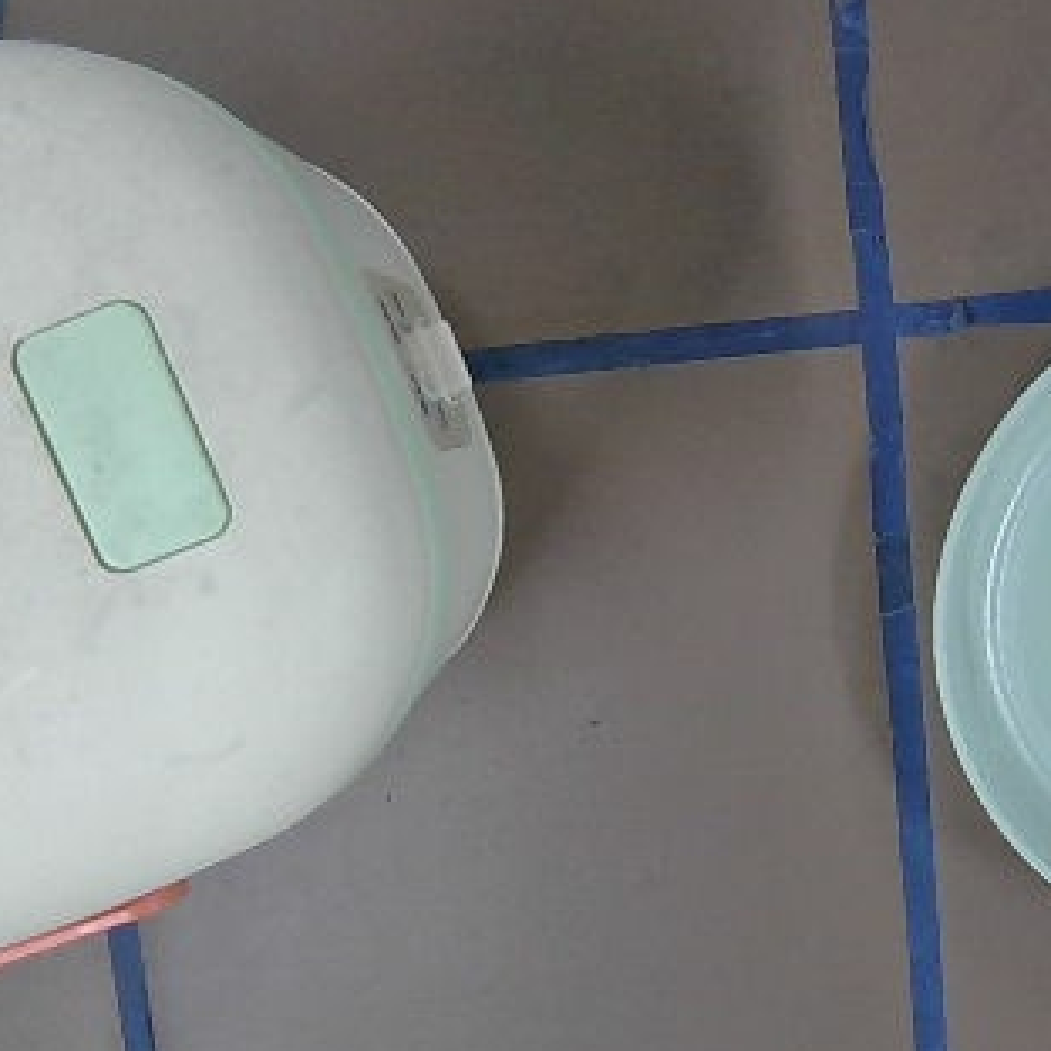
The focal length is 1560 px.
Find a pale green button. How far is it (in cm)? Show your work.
Location: (96, 375)
Edge pixels: (71, 317), (170, 550)
Apparent size = sqrt((170 - 71)^2 + (550 - 317)^2) = 253 px
True size ≈ 4.4 cm
Distance = focal length * true size / apparent size = 1560 * 4.4 / 253 = 27.1 cm
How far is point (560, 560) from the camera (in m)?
0.47
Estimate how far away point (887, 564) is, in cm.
46.4
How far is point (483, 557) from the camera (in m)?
0.40
